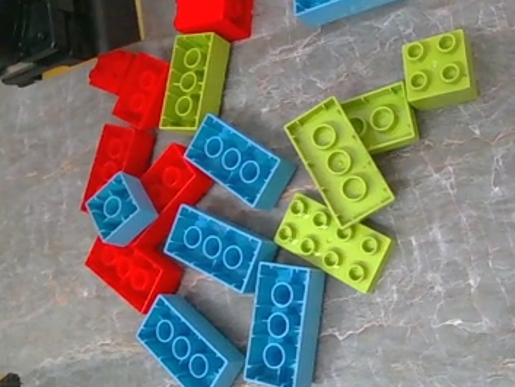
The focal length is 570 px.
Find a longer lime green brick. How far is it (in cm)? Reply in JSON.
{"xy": [333, 154], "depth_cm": 29.9}
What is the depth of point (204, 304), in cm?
35.4
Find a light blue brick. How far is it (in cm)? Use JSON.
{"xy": [194, 352], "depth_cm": 32.8}
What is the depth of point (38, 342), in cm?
42.6
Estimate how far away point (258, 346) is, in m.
0.310
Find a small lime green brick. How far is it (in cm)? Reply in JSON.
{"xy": [382, 117], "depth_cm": 30.7}
